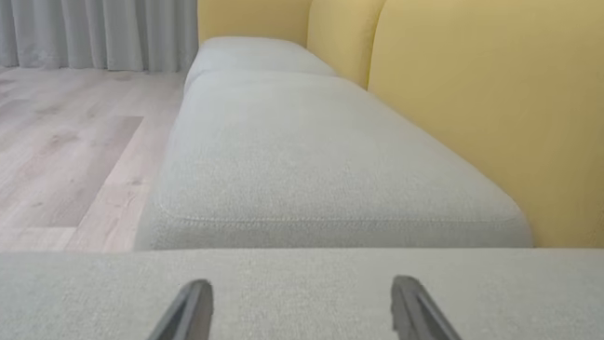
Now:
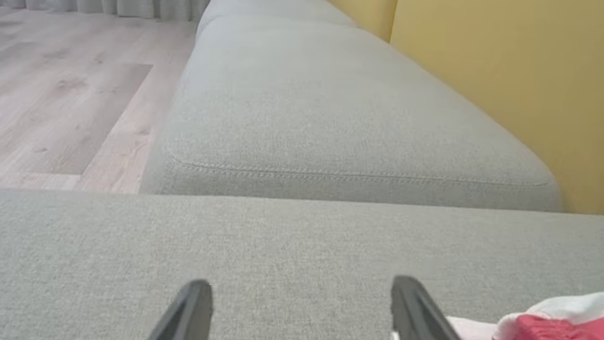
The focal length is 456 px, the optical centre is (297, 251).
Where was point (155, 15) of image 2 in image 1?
[144, 68]
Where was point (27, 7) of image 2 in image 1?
[20, 66]
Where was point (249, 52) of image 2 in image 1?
[234, 107]
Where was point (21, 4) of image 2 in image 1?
[14, 62]
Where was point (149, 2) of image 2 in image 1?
[138, 55]
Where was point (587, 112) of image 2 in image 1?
[548, 151]
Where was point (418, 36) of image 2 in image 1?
[393, 83]
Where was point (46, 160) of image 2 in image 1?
[42, 214]
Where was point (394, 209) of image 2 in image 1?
[369, 254]
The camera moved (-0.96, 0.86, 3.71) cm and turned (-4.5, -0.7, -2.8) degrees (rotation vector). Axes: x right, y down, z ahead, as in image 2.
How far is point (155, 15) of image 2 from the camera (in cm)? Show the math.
In image 1: (144, 68)
Lens distortion: small
Corrected for the turn = (144, 68) rotated by (4.5, 0.7, 2.8) degrees = (155, 18)
Disparity in y = 18 - 15 = 3 px, too small to triangulate
Depth ≈ 331.0 cm
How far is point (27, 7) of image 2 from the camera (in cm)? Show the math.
In image 1: (20, 66)
Lens distortion: too large to triangulate
Depth ≈ 317.9 cm
